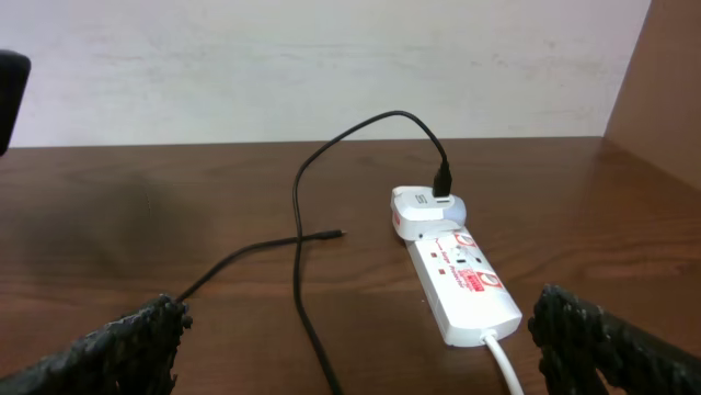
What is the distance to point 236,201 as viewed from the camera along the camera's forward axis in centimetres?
45.3

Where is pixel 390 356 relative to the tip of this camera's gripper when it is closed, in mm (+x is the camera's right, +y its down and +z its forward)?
(33, 87, 175)

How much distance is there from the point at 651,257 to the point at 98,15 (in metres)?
0.748

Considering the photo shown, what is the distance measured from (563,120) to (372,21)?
1.293 feet

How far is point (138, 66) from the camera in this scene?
526 mm

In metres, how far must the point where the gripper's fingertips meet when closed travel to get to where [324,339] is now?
0.203

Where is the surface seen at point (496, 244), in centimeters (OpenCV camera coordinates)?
(16.4, 5.3, 38.8)

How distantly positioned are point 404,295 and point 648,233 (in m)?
0.318

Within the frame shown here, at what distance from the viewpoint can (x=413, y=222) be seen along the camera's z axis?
1.122 feet

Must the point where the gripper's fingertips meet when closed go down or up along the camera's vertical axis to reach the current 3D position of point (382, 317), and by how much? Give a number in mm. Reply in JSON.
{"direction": "down", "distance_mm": 68}

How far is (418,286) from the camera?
33.2cm

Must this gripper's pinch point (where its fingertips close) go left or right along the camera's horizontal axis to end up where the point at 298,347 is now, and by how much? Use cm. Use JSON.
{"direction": "left", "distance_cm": 3.8}

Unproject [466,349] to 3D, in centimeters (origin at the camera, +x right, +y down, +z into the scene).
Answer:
(9.2, 11.9, 27.5)

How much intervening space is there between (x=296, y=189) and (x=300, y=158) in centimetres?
9.6

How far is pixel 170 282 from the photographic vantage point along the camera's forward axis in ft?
1.087

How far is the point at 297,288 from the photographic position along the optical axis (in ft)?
1.071

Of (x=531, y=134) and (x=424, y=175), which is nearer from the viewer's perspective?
(x=424, y=175)

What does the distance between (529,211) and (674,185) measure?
0.254m

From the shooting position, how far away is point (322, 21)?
20.41 inches

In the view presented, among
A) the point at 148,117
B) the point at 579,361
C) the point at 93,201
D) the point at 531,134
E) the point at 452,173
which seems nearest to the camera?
the point at 579,361

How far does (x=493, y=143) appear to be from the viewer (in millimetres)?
632

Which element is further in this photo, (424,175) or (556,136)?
(556,136)

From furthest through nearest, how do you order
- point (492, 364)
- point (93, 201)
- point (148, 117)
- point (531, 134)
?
point (531, 134), point (148, 117), point (93, 201), point (492, 364)

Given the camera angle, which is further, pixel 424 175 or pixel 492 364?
pixel 424 175

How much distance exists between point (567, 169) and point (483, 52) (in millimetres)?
227

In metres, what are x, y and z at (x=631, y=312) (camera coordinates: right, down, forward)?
(0.250, 0.102, 0.309)

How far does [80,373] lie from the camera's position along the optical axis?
0.063 m
